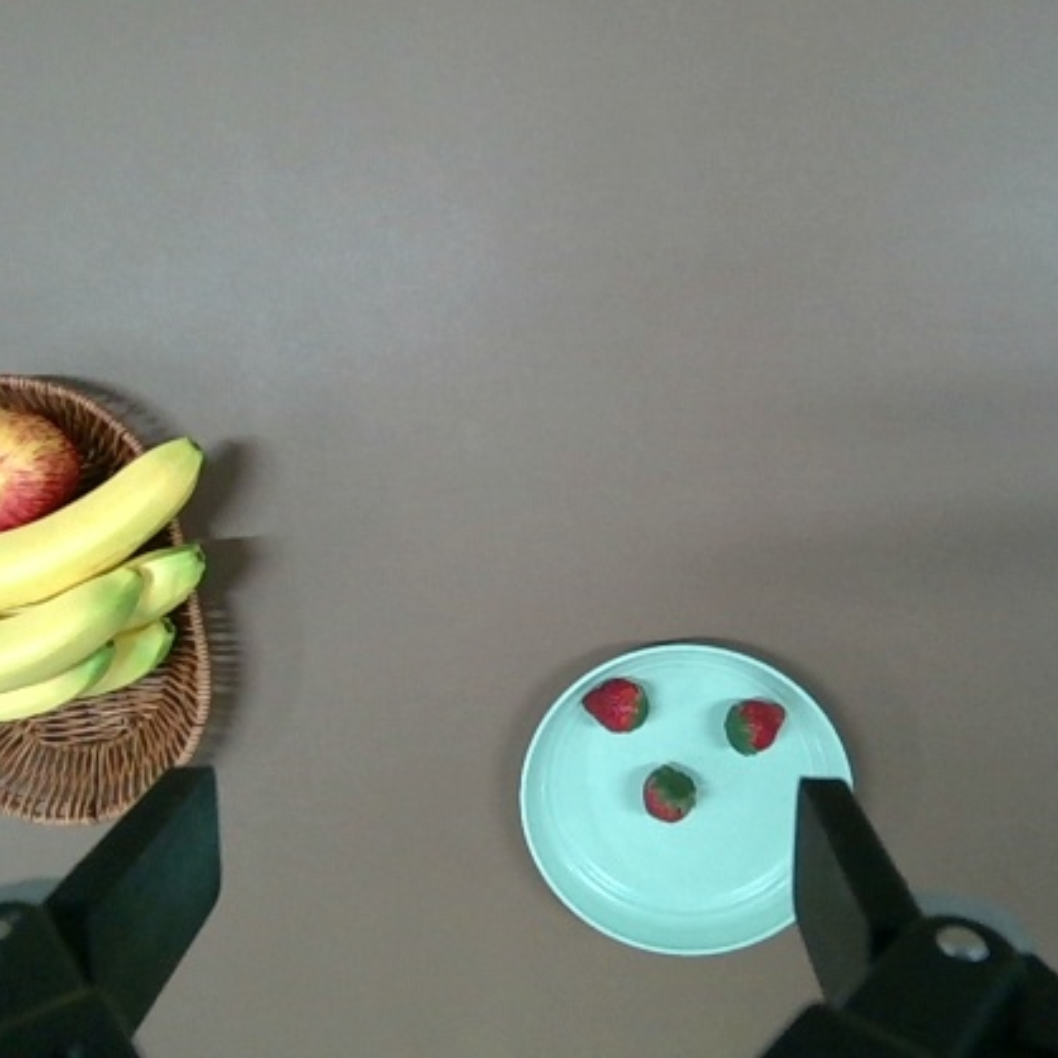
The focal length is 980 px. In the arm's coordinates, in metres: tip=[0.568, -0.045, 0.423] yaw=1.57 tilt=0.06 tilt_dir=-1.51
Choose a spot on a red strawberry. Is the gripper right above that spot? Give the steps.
Red strawberry: at (616, 702)
Where the gripper would land: (596, 499)
Error right in the image ≈ 0.010 m
Error up in the image ≈ -0.118 m
Image right, in the arm's axes = (cos(yaw), sin(yaw)) = (cos(1.57), sin(1.57)) = (0.001, 1.000)
Image up, in the arm's axes = (-sin(yaw), cos(yaw)) = (-1.000, 0.001)
Move = error right · image right + error up · image up = 0.010 · (0.001, 1.000) + (-0.118) · (-1.000, 0.001) = (0.118, 0.010) m
Target = tip + move = (0.568, -0.045) + (0.118, 0.010) = (0.686, -0.035) m
Length of the move = √(0.118² + 0.010²) = 0.118 m
Lined up (within 0.02 m)? 0.118 ≥ 0.02, so no
